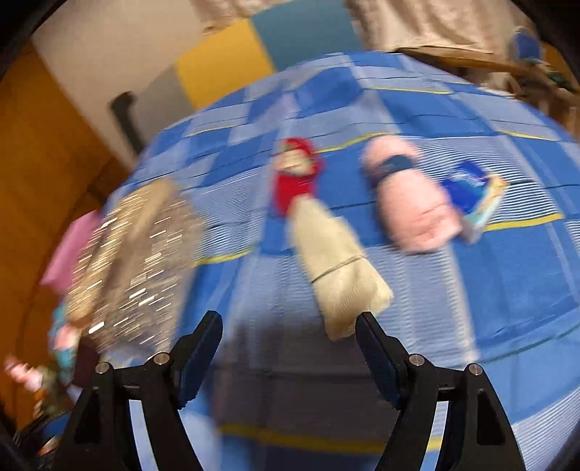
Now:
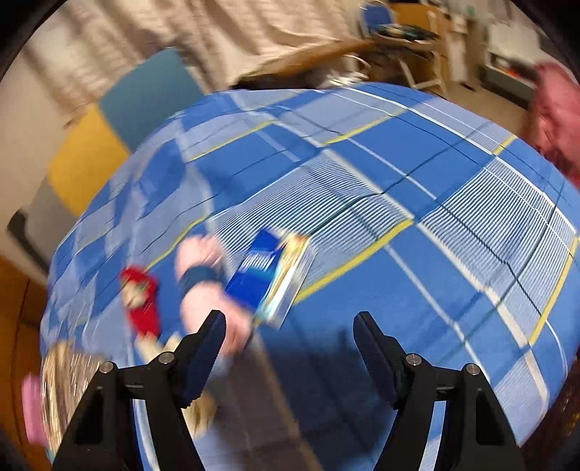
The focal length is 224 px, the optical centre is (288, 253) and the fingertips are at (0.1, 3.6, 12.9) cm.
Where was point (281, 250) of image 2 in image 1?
[487, 180]
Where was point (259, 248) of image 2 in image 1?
[468, 171]
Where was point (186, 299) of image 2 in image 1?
[393, 177]
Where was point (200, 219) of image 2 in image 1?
[385, 133]
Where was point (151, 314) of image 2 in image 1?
[311, 189]
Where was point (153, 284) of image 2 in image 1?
[319, 165]
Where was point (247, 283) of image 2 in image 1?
[458, 190]
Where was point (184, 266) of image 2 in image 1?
[388, 153]
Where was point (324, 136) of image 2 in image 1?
[501, 125]
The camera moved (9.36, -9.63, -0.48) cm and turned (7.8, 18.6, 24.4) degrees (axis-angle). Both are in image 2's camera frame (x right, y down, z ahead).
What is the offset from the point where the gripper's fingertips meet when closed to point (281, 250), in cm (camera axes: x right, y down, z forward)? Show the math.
Match in image 1: (487, 180)
Lens distortion: too large to triangulate
Depth by eye ≈ 18.5 cm
Right of the camera = (x - centre x) × depth / focal length = (281 - 288) × 18.5 / 224 = -0.6 cm
Down from the camera = (y - centre y) × depth / focal length = (250 - 253) × 18.5 / 224 = -0.2 cm
From the fingertips = (right, down, depth) - fingertips = (-0.6, -0.2, 18.5) - (0.1, 3.6, 12.9) = (-0.7, -3.8, 5.6) cm
Is that point where the fingertips would close? no
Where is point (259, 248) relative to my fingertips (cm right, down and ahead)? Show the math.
Match in image 1: (468, 171)
Lens distortion: too large to triangulate
Depth by eye ≈ 19.5 cm
Right of the camera = (x - centre x) × depth / focal length = (259 - 288) × 19.5 / 224 = -2.5 cm
Down from the camera = (y - centre y) × depth / focal length = (248 - 253) × 19.5 / 224 = -0.4 cm
From the fingertips = (right, down, depth) - fingertips = (-2.5, -0.4, 19.5) - (0.1, 3.6, 12.9) = (-2.6, -4.0, 6.6) cm
Is that point where the fingertips would close? no
